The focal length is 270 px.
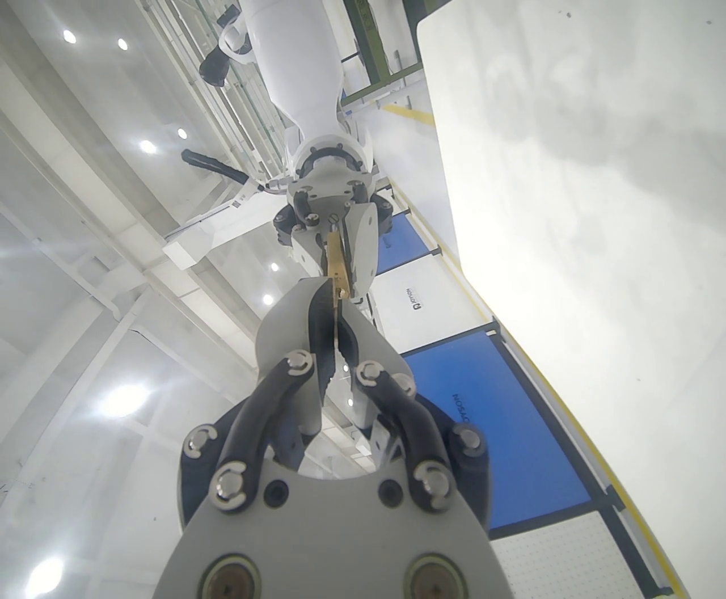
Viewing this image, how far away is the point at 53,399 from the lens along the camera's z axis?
2041 mm

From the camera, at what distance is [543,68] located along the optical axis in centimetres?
24.4

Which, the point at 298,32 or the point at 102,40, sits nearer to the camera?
the point at 298,32

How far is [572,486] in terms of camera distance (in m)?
1.547

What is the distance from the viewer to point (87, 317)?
7.945ft

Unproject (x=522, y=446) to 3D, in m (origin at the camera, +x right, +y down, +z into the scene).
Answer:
(1.233, 0.989, 1.799)

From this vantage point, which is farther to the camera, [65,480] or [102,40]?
[102,40]

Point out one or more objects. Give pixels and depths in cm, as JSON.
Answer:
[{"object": "brass padlock", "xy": [333, 257], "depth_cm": 15.0}]

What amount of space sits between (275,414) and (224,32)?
2527mm

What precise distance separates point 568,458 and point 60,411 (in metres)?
3.813

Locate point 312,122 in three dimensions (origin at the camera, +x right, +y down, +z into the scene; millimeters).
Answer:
(-31, -185, 273)

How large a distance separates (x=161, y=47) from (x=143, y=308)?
388.2 cm

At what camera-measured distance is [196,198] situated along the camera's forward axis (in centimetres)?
440.2

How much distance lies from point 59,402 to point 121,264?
1.519m

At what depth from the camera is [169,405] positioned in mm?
3052

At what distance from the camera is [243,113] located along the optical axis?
15.882 feet

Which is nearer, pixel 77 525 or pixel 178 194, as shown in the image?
pixel 77 525

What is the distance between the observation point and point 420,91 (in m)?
2.178
